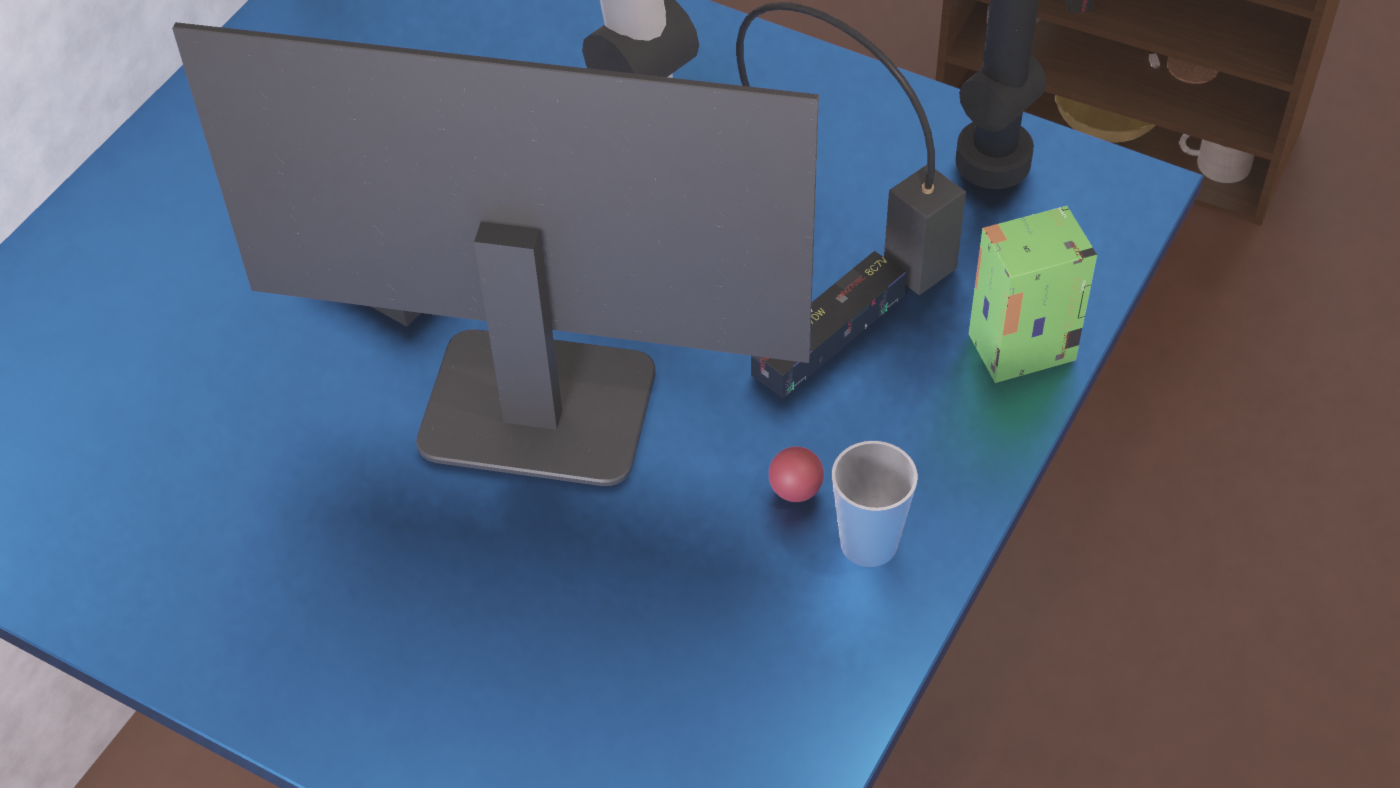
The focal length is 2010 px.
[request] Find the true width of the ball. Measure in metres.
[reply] Something like 0.05 m.
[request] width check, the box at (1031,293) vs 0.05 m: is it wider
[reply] Yes
